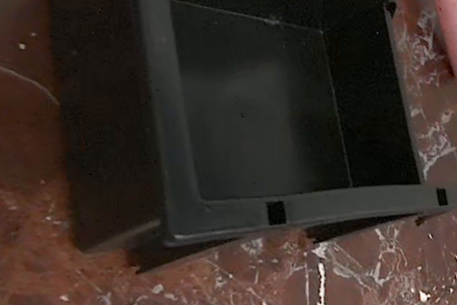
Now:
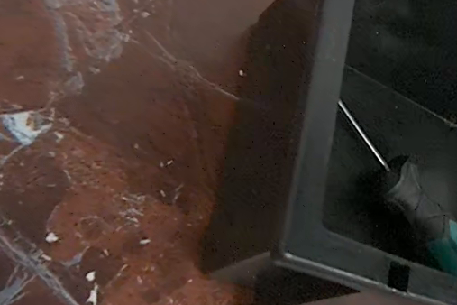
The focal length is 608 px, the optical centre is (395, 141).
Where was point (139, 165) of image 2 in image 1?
out of view
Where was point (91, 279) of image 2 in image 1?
out of view
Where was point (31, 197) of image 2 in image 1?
out of view
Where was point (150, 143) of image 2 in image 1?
out of view
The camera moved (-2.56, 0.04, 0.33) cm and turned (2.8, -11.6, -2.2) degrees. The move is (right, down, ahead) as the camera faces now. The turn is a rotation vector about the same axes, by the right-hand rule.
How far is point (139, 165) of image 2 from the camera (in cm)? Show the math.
In image 1: out of view, so can't triangulate
Estimated depth ≈ 20.3 cm
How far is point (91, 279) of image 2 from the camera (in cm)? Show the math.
In image 1: out of view, so can't triangulate
Estimated depth ≈ 18.4 cm
